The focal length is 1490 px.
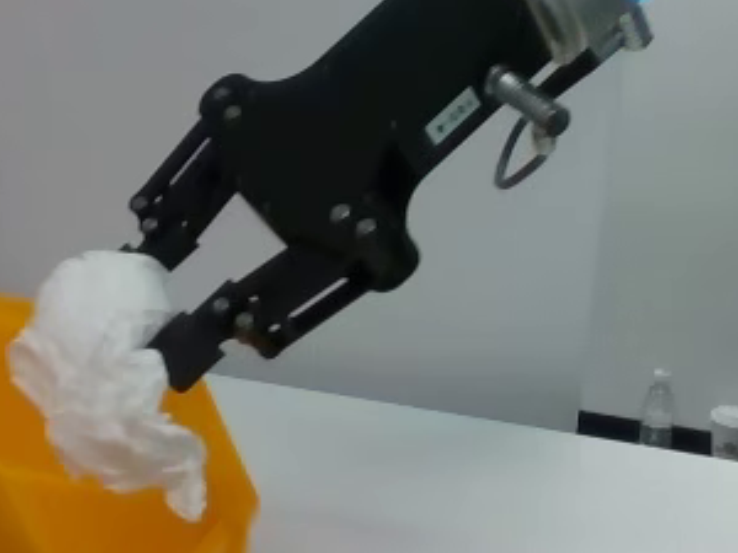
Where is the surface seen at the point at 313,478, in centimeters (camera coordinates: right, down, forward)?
(-2.6, 9.5, 70.9)

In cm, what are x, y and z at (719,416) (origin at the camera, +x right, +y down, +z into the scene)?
(66.6, 26.6, 290.6)

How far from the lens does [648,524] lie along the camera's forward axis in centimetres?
69.5

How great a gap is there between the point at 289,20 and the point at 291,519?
29.5 cm

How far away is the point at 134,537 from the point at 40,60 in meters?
0.404

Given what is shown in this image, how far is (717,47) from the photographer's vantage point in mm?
2736

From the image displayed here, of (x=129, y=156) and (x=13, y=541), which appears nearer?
(x=13, y=541)

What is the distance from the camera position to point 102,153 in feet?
2.809

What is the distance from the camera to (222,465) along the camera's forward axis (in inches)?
20.40

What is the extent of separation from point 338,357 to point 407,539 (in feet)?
0.729

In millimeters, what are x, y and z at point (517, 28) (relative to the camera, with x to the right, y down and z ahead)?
(43, -72, 429)

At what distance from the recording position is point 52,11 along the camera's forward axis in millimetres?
839

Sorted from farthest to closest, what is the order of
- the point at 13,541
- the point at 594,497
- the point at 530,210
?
the point at 530,210 → the point at 594,497 → the point at 13,541

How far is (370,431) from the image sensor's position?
776 mm

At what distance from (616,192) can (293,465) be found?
2.197m

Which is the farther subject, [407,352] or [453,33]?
[407,352]

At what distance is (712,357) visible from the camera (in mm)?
2897

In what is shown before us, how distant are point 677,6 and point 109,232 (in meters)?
2.044

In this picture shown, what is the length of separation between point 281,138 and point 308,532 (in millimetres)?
263

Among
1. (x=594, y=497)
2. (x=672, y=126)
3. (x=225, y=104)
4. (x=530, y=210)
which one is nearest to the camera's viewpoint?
(x=225, y=104)

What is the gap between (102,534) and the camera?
524 mm

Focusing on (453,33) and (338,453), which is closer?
(453,33)

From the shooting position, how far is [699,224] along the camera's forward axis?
9.292ft
